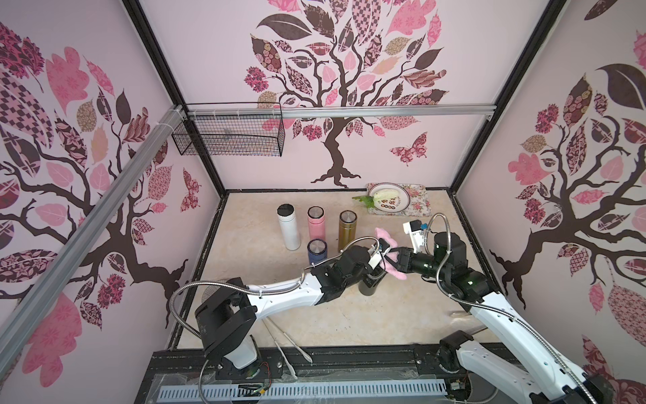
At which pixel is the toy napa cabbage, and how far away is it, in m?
(389, 199), 1.178 m
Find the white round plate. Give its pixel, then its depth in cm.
(404, 195), 118.5 cm
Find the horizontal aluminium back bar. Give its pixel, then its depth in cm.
(194, 112), 91.7 cm
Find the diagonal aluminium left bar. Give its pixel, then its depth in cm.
(118, 194), 61.6 cm
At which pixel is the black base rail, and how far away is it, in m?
(167, 367), 0.759 m
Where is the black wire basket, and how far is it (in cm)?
(250, 129), 96.0 cm
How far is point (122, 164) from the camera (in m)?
0.67
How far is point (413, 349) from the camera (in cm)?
77.6
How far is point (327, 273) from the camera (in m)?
0.61
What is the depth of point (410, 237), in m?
0.67
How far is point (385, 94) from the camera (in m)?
0.92
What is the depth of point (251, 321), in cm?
43.0
